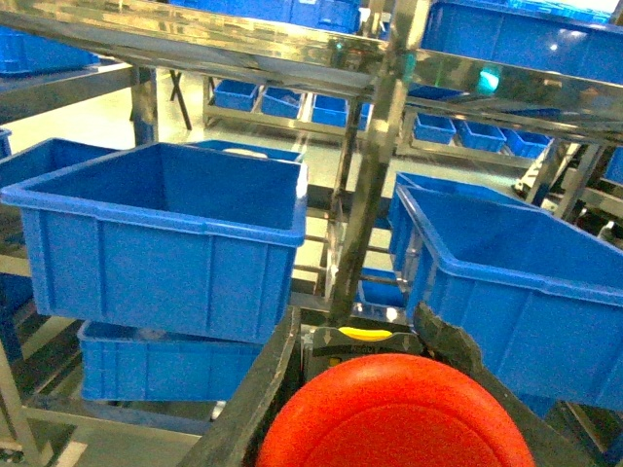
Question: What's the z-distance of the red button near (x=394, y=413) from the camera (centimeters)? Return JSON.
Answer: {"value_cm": 6.0}

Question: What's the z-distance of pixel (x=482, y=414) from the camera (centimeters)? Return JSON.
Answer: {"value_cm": 6.0}

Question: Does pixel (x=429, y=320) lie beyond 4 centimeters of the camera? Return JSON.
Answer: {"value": true}

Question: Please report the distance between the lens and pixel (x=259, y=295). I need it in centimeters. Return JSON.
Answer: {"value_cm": 50.1}

